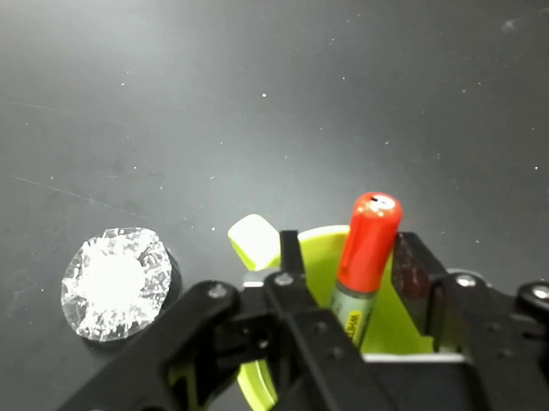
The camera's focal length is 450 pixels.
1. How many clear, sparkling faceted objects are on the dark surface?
There is one clear, sparkling faceted object.
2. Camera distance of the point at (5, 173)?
0.343 m
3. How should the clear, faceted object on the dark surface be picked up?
Gently, by its sides
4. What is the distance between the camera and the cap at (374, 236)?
0.163 m
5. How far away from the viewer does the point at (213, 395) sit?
0.116 m
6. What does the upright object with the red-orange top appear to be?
A marker or glue stick
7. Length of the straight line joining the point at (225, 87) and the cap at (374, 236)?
0.230 m
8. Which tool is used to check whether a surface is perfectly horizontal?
A spirit level
